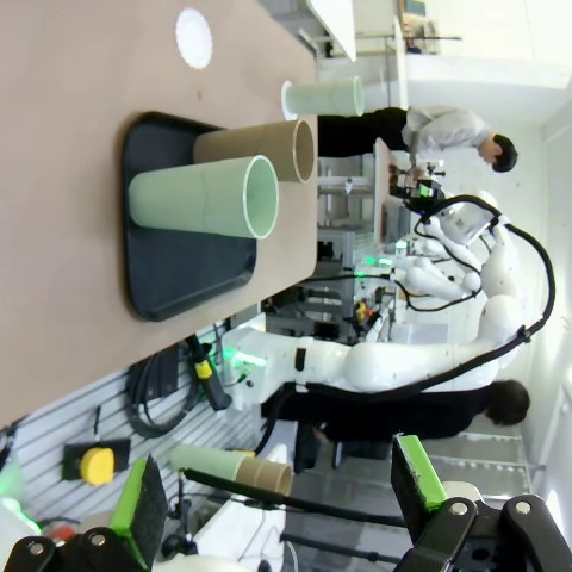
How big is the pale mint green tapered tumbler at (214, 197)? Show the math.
Real span: about 17.1 cm
Opposite edges: (129, 197), (278, 197)
Span in pixels = 278 - 129 = 149 px
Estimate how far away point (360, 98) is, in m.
0.838
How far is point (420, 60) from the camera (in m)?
3.365
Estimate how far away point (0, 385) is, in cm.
34.7
